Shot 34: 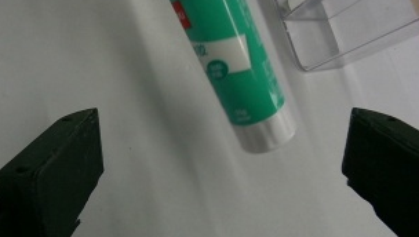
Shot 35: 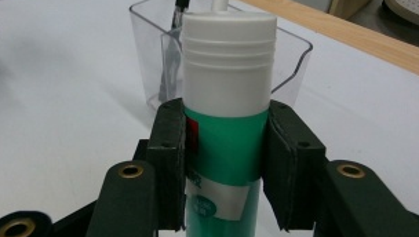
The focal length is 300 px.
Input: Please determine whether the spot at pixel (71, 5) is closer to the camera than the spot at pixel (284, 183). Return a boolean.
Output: false
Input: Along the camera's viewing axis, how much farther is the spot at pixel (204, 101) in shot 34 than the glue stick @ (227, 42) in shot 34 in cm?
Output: about 6.1 cm
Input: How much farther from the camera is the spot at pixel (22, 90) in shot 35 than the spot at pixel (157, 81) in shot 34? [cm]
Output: 15.1 cm
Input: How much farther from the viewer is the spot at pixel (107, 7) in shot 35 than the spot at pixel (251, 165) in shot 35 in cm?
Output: about 34.2 cm
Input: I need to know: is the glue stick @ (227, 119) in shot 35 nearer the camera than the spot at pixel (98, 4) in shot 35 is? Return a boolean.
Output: true
